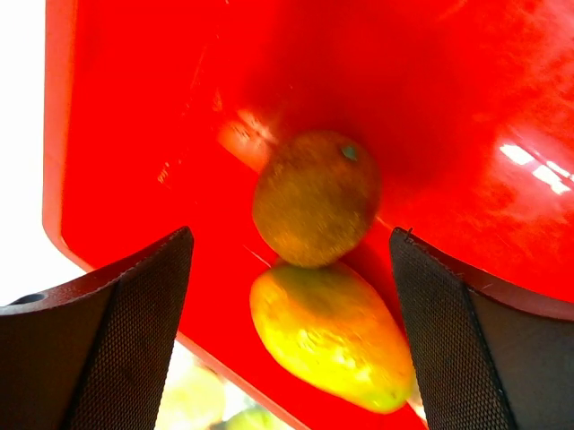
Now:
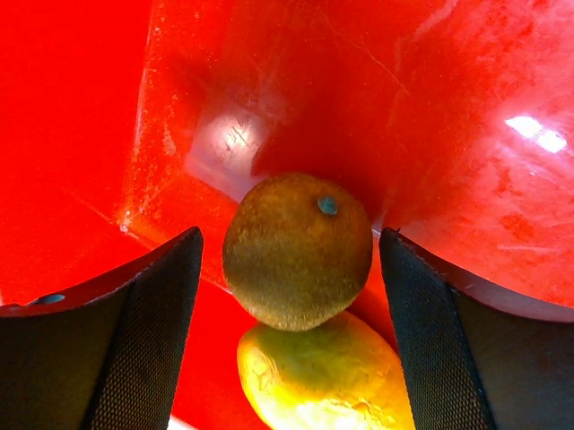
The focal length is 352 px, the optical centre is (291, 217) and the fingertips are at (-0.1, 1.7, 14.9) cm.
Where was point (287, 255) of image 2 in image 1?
[313, 187]
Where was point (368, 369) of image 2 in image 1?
[364, 310]
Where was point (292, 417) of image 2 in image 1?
[294, 341]
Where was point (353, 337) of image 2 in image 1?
[353, 283]
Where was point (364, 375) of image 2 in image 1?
[360, 314]
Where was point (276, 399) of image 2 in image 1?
[282, 324]
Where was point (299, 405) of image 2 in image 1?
[301, 329]
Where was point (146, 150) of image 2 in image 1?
[196, 106]
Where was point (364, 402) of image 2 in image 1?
[358, 336]
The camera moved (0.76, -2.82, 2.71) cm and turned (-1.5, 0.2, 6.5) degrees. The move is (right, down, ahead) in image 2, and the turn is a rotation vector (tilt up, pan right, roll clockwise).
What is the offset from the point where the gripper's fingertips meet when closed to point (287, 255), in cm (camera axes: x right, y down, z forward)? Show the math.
Same point in image 1: (313, 187)
Lens distortion: small
Without the rotation = (313, 187) rotated by (1.5, -0.2, -6.5) degrees = (308, 175)
Shift in y = 175 - 255 = -80 px
Pixels from centre = 175 - 217 = -42 px
Depth = (focal length · move down - pixels from centre · move ahead) / shift = (352 · (-2.82) - (-42) · 2.71) / (-80) = (-992.64 - (-113.82)) / (-80) = -878.82 / (-80) = 11.0 cm
Right of the camera = (x - centre x) · depth / focal length = (287 - 291) · 11.0 / 352 = -0.1 cm
Down from the camera = (y - centre y) · depth / focal length = (255 - 217) · 11.0 / 352 = 1.2 cm
Offset = (right, down, depth) - fingertips = (-0.1, 1.2, 11.0) - (-0.1, 1.7, 14.9) = (0.0, -0.5, -3.9) cm
If I closed now, would that point be between the fingertips? no
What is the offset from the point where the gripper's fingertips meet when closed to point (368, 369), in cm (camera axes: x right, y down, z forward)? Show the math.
Same point in image 1: (364, 310)
Lens distortion: small
Without the rotation = (364, 310) rotated by (1.5, -0.2, -6.5) degrees = (372, 291)
Shift in y = 291 - 369 = -78 px
Pixels from centre = 291 - 217 = 74 px
Depth = (focal length · move down - pixels from centre · move ahead) / shift = (352 · (-2.82) - 74 · 2.71) / (-78) = (-992.64 - 200.54) / (-78) = -1193.18 / (-78) = 15.3 cm
Right of the camera = (x - centre x) · depth / focal length = (368 - 291) · 15.3 / 352 = 3.3 cm
Down from the camera = (y - centre y) · depth / focal length = (369 - 217) · 15.3 / 352 = 6.6 cm
Offset = (right, down, depth) - fingertips = (3.3, 6.6, 15.3) - (-0.1, 1.7, 14.9) = (3.4, 4.9, 0.4) cm
If I closed now, would that point be between the fingertips? no
